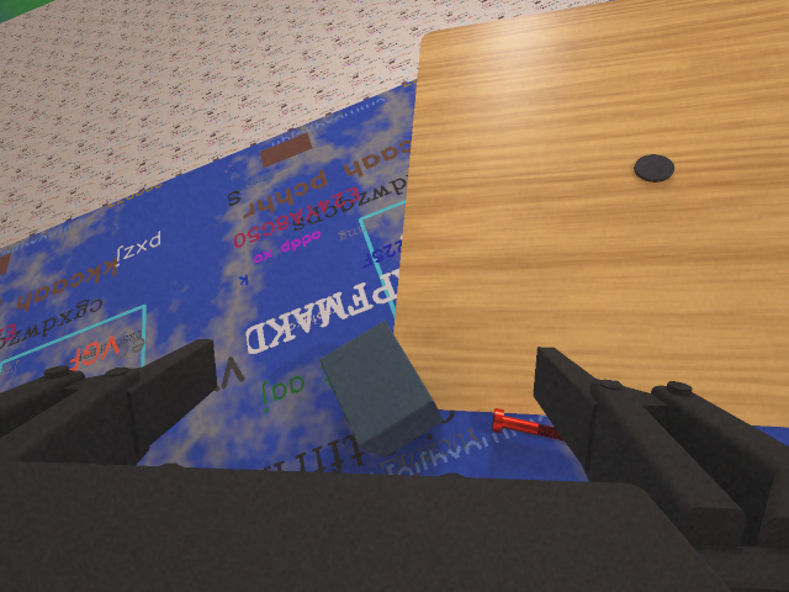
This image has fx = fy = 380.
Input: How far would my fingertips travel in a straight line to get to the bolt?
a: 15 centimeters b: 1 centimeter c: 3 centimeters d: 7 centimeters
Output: d: 7 centimeters
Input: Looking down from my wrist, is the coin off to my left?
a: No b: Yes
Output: a: No
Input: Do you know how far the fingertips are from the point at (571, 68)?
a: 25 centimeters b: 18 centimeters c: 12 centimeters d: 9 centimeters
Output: a: 25 centimeters
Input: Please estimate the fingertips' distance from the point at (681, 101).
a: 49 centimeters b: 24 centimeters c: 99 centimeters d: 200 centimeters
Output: b: 24 centimeters
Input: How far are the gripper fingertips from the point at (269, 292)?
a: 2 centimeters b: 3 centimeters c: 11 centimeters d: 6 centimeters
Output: c: 11 centimeters
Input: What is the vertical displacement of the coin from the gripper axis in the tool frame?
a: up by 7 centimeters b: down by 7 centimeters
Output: a: up by 7 centimeters
